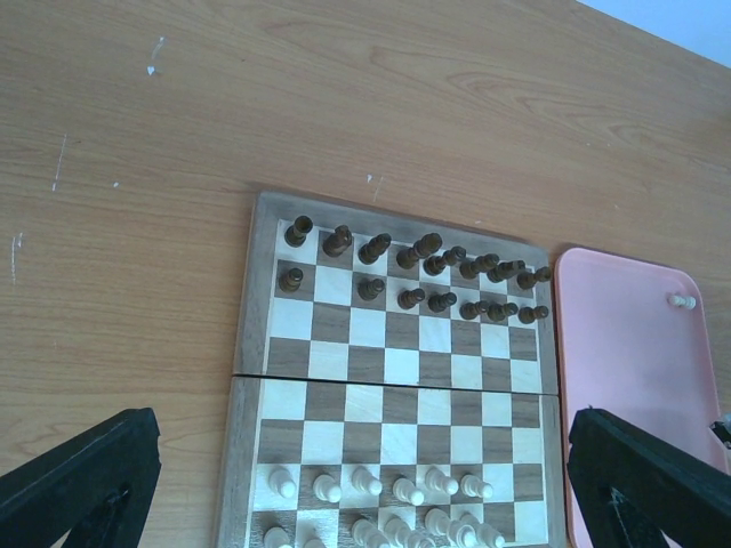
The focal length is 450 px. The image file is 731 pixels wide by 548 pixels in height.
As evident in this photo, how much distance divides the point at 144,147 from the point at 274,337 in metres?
0.18

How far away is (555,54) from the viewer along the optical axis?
56.4cm

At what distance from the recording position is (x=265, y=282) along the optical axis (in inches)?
13.26

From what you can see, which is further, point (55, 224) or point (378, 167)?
point (378, 167)

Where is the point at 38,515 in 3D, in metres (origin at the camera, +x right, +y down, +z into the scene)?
(-0.045, 0.033, 0.061)

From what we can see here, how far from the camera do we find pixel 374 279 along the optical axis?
1.203 feet

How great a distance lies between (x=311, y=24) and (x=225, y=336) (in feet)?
1.03

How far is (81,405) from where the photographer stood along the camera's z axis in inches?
11.65

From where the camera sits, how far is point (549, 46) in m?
0.56

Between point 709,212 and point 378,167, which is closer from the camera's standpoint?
point 378,167

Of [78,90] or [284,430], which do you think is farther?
[78,90]

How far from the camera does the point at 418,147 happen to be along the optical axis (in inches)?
17.68

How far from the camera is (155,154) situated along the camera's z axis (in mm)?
353

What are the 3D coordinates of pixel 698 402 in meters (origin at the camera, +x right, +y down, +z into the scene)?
(0.384, 0.144, 0.504)

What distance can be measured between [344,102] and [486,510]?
0.38 m

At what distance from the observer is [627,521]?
7.9cm

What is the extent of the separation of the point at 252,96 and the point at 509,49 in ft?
1.08

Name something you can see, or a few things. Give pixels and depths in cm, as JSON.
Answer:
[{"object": "tray", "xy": [628, 354], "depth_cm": 48.1}, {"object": "board", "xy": [364, 456], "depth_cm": 33.2}]
